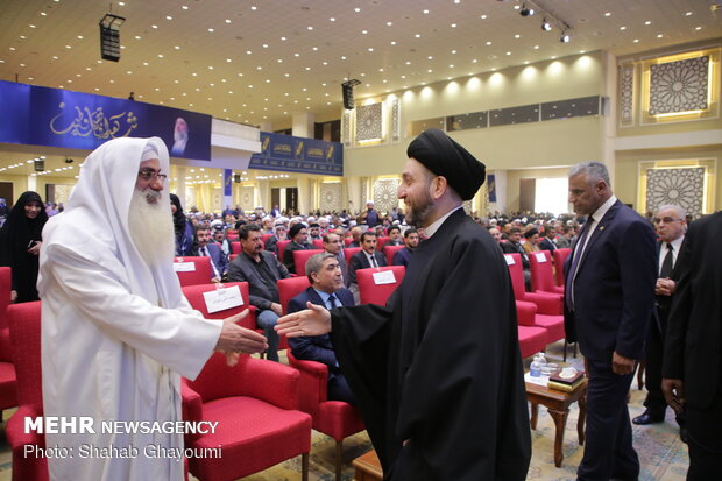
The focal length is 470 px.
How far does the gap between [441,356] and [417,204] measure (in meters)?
0.47

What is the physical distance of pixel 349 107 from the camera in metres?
19.1

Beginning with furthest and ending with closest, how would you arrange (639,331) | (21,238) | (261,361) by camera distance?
(21,238) > (261,361) > (639,331)

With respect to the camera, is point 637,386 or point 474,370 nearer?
point 474,370

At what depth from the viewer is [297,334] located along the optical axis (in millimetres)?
1495

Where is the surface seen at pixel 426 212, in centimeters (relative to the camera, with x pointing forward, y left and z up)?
(141, -20, 8)

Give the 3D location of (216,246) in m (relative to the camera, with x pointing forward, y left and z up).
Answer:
(5.98, 1.86, -0.07)

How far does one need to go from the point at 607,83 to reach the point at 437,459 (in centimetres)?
1931

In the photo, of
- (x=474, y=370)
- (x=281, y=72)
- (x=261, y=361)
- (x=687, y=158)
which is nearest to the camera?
(x=474, y=370)

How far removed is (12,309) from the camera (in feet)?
6.77

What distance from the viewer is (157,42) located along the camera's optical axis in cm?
1678

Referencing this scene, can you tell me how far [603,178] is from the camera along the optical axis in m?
2.41

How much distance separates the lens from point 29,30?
50.6 ft

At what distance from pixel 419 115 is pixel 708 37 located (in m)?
11.2

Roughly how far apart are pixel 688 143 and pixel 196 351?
19.2 meters

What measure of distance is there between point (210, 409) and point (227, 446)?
1.42 ft

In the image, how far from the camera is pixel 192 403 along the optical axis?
206 centimetres

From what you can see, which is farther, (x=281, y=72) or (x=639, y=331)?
(x=281, y=72)

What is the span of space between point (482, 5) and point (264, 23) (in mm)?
6902

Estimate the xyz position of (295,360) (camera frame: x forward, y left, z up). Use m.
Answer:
(2.74, 0.39, -0.70)

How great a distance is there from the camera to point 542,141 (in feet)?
60.5

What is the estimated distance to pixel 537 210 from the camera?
20.3m
